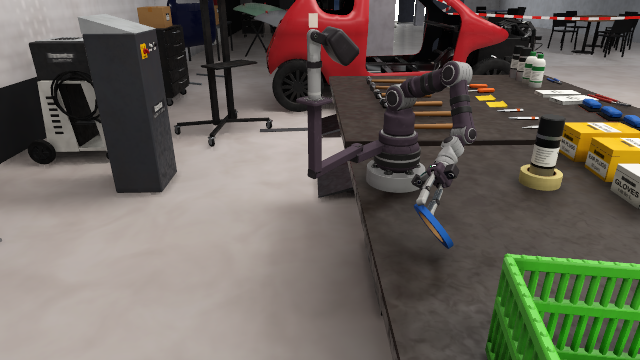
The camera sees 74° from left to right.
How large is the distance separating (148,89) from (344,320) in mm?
2044

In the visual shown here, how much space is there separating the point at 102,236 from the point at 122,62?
1.123 m

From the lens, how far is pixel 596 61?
8.909m

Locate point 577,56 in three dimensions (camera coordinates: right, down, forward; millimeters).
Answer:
(5791, -2777, 9595)

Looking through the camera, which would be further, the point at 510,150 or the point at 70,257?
the point at 70,257

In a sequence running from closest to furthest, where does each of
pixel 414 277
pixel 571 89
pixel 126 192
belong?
pixel 414 277 < pixel 571 89 < pixel 126 192

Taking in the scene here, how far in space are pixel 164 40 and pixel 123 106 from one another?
2633 millimetres

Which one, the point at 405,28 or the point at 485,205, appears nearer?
the point at 485,205

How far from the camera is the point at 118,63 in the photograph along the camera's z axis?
2777 millimetres

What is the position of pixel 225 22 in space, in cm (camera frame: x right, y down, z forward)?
(-92.0, -153.3, 415.4)

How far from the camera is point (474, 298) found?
785mm

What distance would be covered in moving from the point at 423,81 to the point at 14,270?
7.755 ft

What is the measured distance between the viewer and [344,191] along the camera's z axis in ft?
9.921

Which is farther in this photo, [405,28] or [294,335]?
[405,28]

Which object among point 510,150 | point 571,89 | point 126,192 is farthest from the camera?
point 126,192

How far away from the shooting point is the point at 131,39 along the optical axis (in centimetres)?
271.9

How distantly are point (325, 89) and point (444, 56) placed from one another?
5.833ft

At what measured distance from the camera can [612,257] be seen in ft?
2.966

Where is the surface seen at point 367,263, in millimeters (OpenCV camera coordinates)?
(259, 455, 2327)

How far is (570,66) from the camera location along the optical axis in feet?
27.345

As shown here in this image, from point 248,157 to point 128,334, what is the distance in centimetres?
216.6

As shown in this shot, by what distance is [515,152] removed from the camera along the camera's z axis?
58.79 inches

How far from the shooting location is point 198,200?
3.039 m
